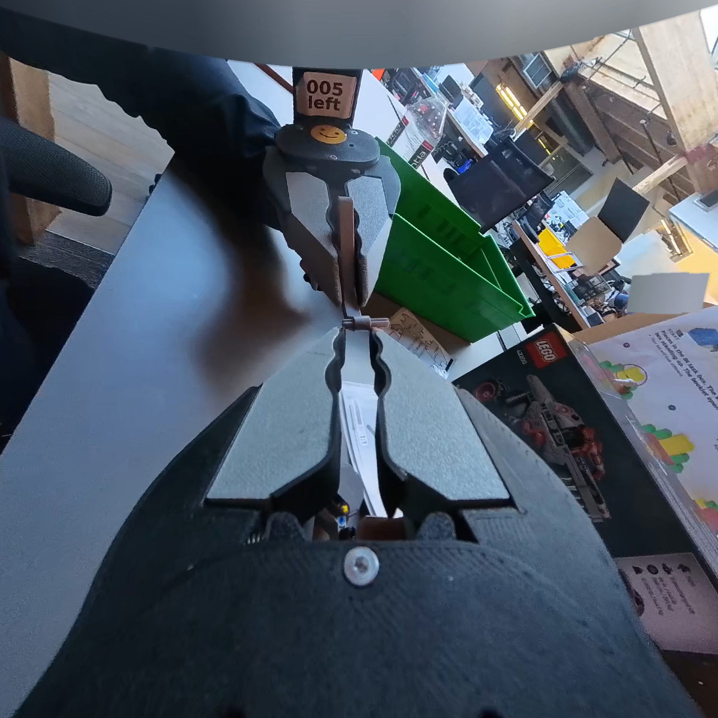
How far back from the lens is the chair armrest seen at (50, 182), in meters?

0.301

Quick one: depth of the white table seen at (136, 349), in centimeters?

19.3

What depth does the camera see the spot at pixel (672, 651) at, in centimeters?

20.7

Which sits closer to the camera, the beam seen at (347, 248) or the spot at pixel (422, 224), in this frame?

beam seen at (347, 248)

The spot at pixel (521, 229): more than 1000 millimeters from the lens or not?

yes

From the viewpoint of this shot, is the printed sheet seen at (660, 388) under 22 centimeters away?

no

